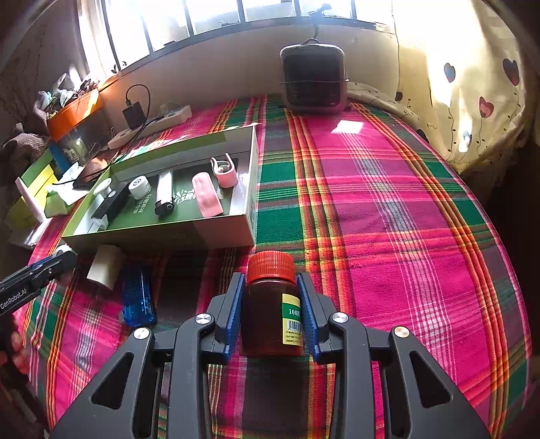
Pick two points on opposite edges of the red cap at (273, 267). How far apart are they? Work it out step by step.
True span ≈ 2.6 cm
Edges: (248, 267), (294, 267)
Apparent span = 294 - 248 = 46 px
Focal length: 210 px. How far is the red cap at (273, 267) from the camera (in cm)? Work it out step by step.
Depth = focal length * true span / apparent span = 210 * 2.6 / 46 = 11.9 cm
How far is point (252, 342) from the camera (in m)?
0.088
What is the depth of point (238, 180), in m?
0.214
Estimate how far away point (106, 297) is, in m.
0.143
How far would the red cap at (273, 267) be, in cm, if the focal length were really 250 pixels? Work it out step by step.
Depth = focal length * true span / apparent span = 250 * 2.6 / 46 = 14.1 cm
